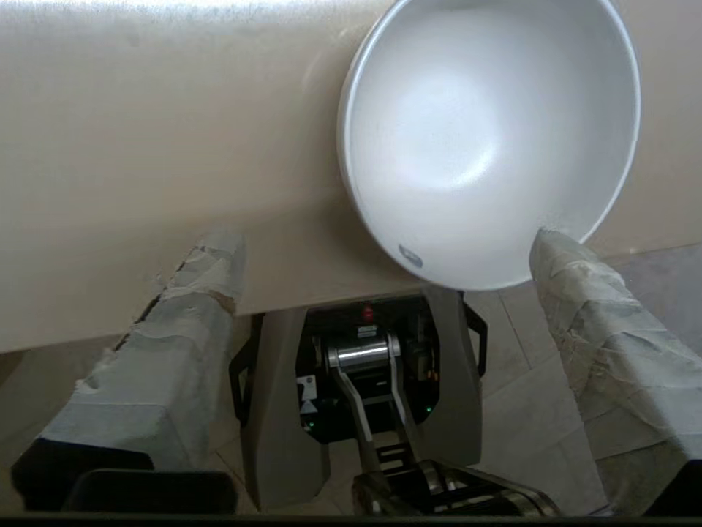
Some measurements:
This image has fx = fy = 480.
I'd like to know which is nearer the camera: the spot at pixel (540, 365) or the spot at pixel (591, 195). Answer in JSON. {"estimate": "spot at pixel (591, 195)"}
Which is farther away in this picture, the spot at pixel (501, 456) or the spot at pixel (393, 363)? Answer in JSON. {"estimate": "spot at pixel (501, 456)"}
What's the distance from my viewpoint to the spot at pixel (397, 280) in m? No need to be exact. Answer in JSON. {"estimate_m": 0.26}
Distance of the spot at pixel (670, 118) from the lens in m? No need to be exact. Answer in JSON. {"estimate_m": 0.27}
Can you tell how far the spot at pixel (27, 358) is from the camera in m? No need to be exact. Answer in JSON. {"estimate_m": 1.09}
